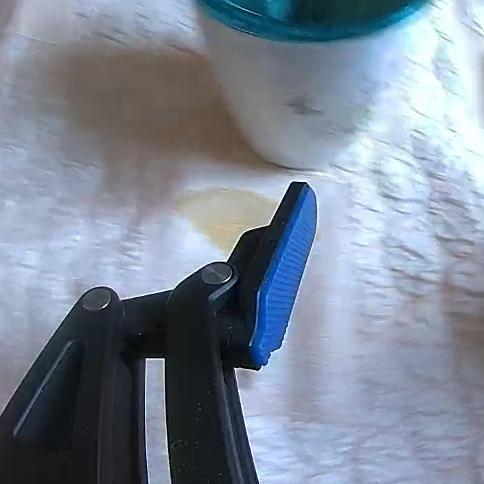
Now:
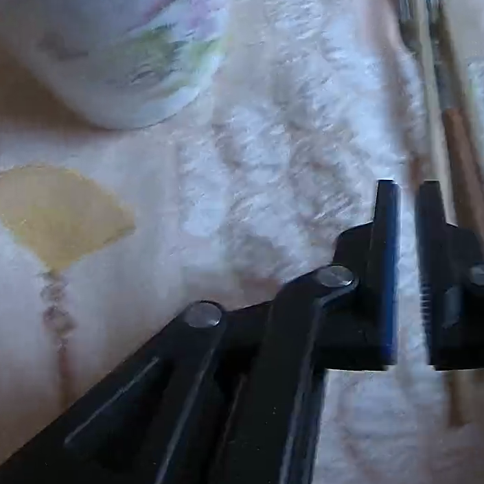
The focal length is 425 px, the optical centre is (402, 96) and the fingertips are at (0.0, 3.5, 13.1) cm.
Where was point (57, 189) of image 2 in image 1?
[246, 207]
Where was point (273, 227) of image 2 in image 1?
[417, 241]
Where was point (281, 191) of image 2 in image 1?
[422, 218]
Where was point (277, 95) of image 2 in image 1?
[417, 153]
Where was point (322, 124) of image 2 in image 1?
[449, 173]
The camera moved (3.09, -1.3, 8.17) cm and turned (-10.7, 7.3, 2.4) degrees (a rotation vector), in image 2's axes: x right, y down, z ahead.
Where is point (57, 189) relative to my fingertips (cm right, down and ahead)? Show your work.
Match in image 1: (246, 207)
Lens distortion: too large to triangulate
Depth ~ 12.6 cm
Right of the camera ~ -13.9 cm
Down from the camera ~ 3.8 cm
From the fingertips = (right, down, depth) - fingertips = (-13.9, 3.8, 12.6) - (0.0, 3.5, 13.1) = (-13.9, 0.3, -0.5) cm
Between the fingers? no
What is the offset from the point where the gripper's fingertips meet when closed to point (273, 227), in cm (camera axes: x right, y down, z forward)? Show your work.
Match in image 1: (417, 241)
Lens distortion: too large to triangulate
Depth ~ 15.0 cm
Right of the camera ~ -4.9 cm
Down from the camera ~ 5.0 cm
From the fingertips = (right, down, depth) - fingertips = (-4.9, 5.0, 15.0) - (0.0, 3.5, 13.1) = (-4.9, 1.5, 1.9) cm
Between the fingers? no
